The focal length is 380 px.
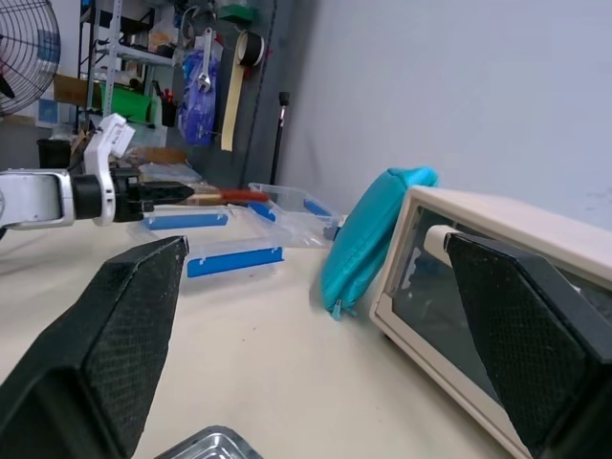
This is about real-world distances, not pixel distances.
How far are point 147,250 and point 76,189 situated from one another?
0.37 m

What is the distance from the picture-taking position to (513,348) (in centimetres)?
7.1

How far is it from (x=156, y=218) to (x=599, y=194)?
662 millimetres

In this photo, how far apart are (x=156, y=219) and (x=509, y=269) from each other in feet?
1.59

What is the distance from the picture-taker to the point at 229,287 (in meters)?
0.54

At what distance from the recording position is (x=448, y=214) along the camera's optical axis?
37.6 cm

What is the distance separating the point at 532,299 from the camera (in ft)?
0.22

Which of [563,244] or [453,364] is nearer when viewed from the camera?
[563,244]

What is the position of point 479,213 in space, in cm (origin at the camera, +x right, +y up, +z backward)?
(16.1, 1.3, -33.8)

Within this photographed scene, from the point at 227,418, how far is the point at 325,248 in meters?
0.46

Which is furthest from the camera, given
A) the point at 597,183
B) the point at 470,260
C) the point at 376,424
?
the point at 597,183

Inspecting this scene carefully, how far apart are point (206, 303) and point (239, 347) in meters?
0.10

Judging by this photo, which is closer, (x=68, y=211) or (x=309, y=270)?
(x=68, y=211)

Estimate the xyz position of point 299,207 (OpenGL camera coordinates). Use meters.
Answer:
(-0.001, 0.048, -0.841)

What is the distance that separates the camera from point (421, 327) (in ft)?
1.30

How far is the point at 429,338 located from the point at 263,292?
24.4 centimetres

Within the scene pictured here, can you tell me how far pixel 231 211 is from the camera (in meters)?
0.64

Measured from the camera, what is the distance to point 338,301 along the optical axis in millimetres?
478

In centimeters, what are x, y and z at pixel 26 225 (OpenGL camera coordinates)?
(-26.7, 0.3, -36.4)

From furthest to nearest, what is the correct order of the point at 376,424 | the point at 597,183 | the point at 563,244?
the point at 597,183 → the point at 376,424 → the point at 563,244

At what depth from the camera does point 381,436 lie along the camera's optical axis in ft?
1.05

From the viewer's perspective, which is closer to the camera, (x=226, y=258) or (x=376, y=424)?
(x=376, y=424)

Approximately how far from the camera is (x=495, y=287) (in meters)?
0.08
